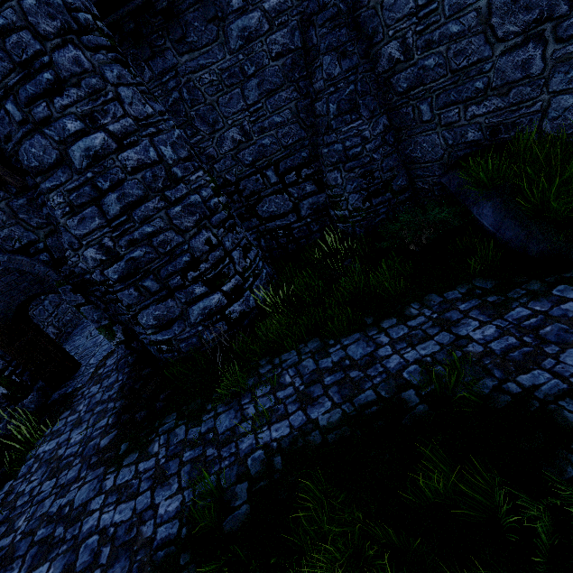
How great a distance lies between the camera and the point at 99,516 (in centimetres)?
466

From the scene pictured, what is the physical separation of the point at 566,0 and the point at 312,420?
8.38 m

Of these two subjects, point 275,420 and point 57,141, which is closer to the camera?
point 275,420

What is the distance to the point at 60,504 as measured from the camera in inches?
206

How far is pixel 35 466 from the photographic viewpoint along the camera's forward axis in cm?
658

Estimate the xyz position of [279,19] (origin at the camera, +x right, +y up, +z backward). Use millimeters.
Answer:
(-186, 6935, -7492)

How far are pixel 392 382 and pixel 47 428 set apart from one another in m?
8.90

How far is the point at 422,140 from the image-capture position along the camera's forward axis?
7.85 m

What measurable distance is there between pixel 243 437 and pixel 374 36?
31.0 ft

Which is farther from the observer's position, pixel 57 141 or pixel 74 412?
pixel 74 412

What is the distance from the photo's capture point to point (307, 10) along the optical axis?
24.1 ft

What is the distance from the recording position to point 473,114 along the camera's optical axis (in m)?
6.79

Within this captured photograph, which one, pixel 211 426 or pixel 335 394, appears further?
pixel 211 426

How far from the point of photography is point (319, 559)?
3024 mm

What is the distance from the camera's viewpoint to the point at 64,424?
7.48 meters

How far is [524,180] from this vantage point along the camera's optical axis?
5.47 metres

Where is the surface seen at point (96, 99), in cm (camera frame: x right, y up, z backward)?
(-383, 376, -581)

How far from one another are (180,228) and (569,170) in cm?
785

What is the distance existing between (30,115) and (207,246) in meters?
4.12

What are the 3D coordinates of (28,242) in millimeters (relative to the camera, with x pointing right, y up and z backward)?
(-6237, 1067, -6990)

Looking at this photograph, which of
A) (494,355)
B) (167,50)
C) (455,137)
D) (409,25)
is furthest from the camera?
(167,50)

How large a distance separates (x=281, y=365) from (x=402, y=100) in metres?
7.41

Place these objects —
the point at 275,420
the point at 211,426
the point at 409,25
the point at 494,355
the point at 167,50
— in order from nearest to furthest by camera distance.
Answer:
the point at 494,355
the point at 275,420
the point at 211,426
the point at 409,25
the point at 167,50
